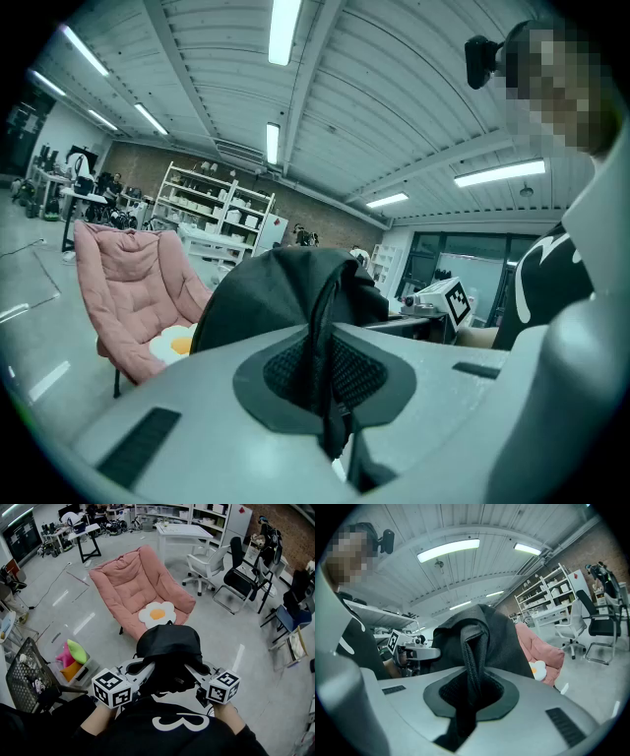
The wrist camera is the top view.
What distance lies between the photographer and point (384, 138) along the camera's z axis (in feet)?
5.97

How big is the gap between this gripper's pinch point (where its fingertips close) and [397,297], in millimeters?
5120

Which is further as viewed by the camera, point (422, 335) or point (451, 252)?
point (451, 252)

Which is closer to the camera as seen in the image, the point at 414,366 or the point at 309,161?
the point at 414,366

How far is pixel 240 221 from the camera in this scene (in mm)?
3540

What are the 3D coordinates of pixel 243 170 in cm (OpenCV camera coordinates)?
(-211.6, -234.4, 374.5)

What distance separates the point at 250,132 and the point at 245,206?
1753mm

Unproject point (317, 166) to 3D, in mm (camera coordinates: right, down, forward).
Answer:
(16, -2092, 3372)

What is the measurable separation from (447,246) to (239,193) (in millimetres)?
5808

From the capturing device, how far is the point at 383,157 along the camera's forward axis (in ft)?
7.36

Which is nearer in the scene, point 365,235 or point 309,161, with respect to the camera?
point 309,161

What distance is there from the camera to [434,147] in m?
1.52

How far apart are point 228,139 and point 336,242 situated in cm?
428.1

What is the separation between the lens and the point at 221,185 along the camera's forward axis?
332.7 centimetres

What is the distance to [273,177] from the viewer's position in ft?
12.68

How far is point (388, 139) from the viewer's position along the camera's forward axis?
1803 mm

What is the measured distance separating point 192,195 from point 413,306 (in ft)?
15.94

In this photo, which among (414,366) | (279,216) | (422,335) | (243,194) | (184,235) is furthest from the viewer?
(279,216)

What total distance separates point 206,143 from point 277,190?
2483 mm

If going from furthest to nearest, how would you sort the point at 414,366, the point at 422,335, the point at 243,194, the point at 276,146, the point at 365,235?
the point at 365,235
the point at 243,194
the point at 276,146
the point at 422,335
the point at 414,366

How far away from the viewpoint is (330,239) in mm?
4684

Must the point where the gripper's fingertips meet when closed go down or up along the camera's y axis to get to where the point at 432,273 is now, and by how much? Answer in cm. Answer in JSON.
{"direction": "down", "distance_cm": 57.0}

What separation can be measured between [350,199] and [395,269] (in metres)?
2.56

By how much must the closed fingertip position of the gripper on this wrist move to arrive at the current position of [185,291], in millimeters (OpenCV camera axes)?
(-771, 181, 575)

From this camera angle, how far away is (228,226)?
3.53 meters

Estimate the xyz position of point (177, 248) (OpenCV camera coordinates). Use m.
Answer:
(-0.854, -0.019, 0.718)

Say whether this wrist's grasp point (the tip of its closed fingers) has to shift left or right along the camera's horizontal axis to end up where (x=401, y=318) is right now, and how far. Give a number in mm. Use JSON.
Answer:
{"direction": "right", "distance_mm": 138}
